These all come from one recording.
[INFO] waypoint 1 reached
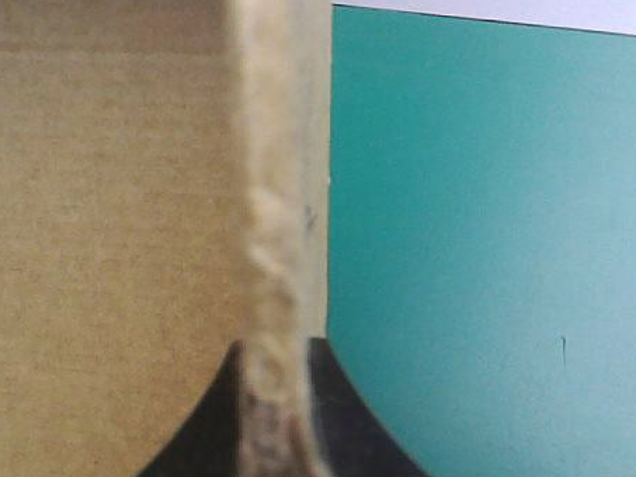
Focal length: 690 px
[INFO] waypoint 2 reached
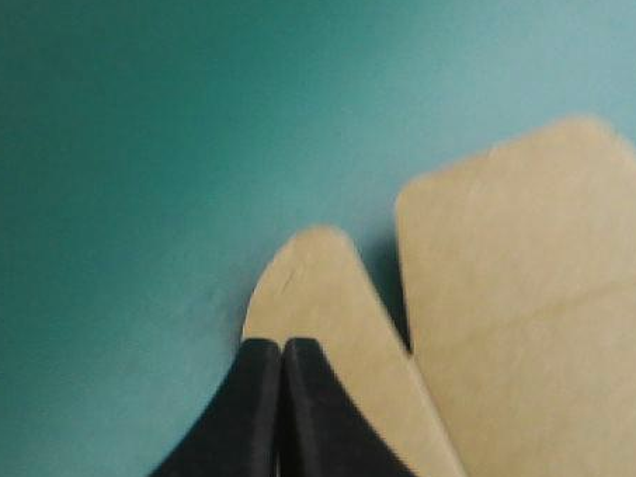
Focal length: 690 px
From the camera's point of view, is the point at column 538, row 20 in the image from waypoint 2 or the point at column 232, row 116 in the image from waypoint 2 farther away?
point at column 538, row 20 in the image from waypoint 2

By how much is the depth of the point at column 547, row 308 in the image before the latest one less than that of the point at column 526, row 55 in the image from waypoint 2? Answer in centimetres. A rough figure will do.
10

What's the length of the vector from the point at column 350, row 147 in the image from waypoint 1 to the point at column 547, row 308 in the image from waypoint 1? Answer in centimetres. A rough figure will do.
18

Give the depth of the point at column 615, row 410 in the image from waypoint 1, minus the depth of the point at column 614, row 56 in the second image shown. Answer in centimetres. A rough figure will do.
-15

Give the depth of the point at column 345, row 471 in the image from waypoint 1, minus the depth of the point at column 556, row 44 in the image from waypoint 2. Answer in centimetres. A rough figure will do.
-44

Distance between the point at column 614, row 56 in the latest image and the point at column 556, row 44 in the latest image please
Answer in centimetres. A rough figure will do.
4

